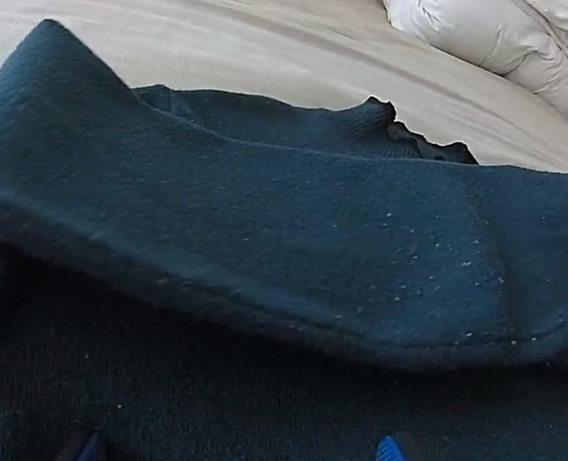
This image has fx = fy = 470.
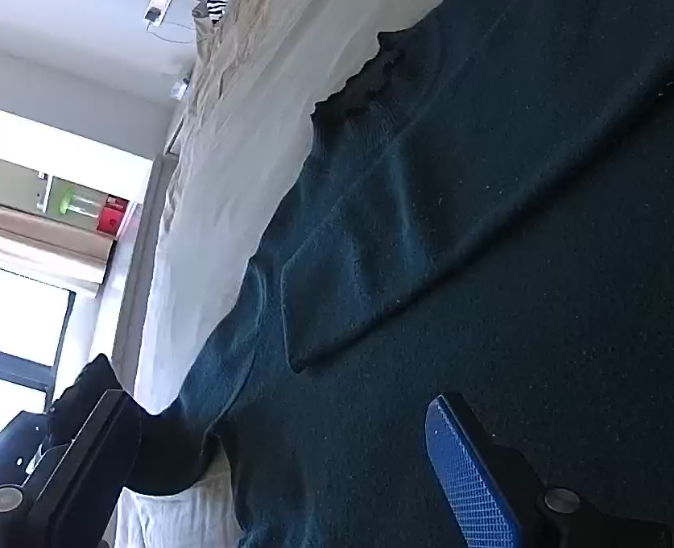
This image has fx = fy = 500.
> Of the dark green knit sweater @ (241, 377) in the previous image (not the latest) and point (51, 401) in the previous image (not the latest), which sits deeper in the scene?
The dark green knit sweater @ (241, 377) in the previous image (not the latest)
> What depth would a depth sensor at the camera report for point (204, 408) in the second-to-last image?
About 119 mm
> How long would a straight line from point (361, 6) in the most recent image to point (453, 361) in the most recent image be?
About 393 mm
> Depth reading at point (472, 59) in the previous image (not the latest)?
About 1168 mm
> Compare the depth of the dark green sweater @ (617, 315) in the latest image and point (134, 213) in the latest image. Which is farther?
Point (134, 213) in the latest image
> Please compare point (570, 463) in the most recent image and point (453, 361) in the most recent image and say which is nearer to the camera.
Point (570, 463) in the most recent image
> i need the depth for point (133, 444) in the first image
About 105 mm
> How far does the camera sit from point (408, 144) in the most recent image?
About 319 mm
